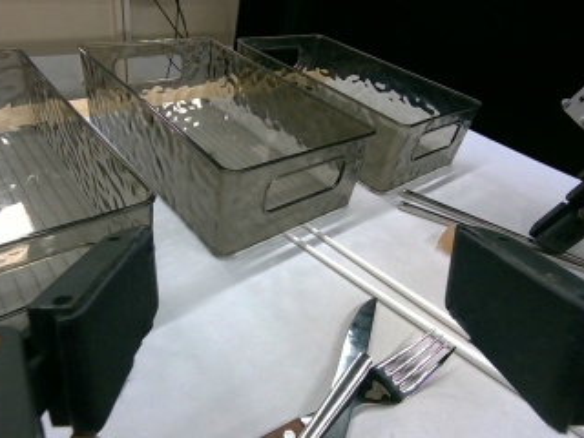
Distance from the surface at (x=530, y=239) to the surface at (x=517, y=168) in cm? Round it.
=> ~16 cm.
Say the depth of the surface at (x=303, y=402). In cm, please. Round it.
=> ~22 cm.
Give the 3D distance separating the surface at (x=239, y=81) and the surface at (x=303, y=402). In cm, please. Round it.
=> ~35 cm.
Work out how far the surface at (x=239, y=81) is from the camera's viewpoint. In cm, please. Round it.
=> ~45 cm.
